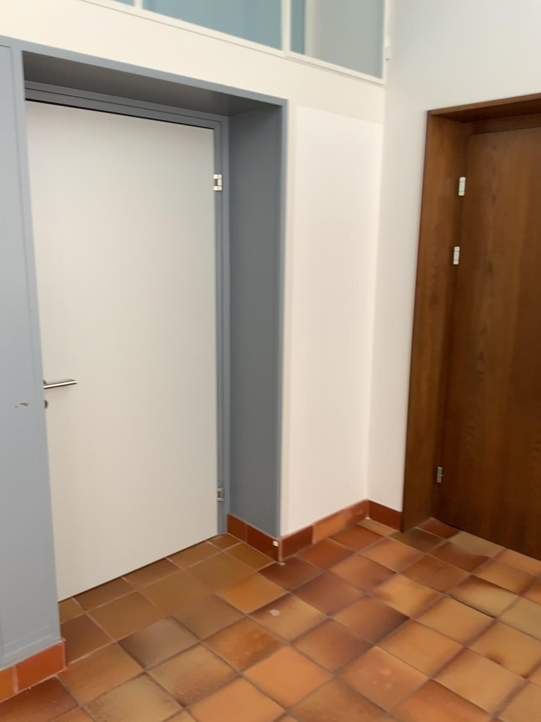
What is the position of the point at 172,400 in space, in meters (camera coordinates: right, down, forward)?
(-0.48, 0.23, 2.95)

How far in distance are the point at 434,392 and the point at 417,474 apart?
464 mm

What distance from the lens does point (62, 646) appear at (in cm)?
235

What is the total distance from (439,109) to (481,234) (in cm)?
65

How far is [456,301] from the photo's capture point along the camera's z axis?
3.20 metres

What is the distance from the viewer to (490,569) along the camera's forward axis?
115 inches

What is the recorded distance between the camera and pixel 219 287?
9.84 ft

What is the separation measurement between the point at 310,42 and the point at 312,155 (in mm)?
956

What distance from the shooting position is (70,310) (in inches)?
98.6

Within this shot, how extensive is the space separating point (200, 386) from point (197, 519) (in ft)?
2.37

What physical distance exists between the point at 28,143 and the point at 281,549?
2.20 meters

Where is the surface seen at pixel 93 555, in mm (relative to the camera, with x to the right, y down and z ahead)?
(-815, 935, 2760)

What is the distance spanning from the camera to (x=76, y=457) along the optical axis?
2.63 metres

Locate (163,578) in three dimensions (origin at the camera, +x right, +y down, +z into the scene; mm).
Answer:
(-502, 1065, 2828)

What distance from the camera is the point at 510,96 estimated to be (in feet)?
8.46

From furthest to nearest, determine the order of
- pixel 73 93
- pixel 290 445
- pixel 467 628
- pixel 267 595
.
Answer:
pixel 290 445 > pixel 267 595 > pixel 467 628 > pixel 73 93

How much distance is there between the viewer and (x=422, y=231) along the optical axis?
9.83 ft

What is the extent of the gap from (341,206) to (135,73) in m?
1.24

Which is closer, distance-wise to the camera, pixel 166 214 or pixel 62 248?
pixel 62 248

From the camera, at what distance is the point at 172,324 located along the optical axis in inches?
113

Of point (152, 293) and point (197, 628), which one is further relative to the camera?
point (152, 293)

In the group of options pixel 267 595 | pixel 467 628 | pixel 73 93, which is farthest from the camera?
pixel 267 595
